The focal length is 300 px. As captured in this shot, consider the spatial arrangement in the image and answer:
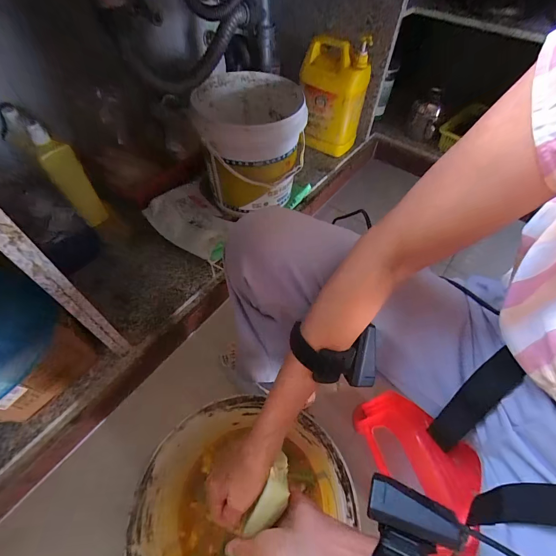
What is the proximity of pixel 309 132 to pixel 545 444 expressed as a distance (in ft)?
3.121

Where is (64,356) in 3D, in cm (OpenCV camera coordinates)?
(-37.3, 13.8, 53.4)

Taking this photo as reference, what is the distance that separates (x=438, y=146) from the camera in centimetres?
104.8

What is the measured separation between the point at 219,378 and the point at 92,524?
0.360 metres

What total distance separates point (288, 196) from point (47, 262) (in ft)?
1.942

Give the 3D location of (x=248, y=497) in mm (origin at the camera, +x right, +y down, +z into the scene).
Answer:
(-30, 219, 304)

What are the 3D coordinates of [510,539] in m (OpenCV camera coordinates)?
(0.214, 0.241, 0.280)

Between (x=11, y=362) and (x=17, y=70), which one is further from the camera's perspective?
(x=17, y=70)

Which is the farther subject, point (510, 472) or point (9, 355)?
point (9, 355)

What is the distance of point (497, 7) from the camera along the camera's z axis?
2.823ft

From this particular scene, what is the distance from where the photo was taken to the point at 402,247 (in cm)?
24.7

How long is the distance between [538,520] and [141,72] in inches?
36.20

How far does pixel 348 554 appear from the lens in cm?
25.0

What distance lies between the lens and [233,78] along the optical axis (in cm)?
77.6

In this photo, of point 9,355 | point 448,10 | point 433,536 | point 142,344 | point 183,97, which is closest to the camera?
point 433,536

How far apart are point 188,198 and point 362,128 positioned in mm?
628

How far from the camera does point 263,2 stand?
2.177 ft

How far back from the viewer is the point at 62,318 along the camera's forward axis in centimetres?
49.9

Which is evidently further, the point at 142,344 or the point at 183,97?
the point at 183,97

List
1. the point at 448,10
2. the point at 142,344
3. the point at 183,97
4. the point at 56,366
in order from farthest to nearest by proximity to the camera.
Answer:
the point at 448,10, the point at 183,97, the point at 142,344, the point at 56,366

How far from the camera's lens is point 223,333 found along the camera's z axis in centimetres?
74.7

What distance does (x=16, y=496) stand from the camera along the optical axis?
535 mm

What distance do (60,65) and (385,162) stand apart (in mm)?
958
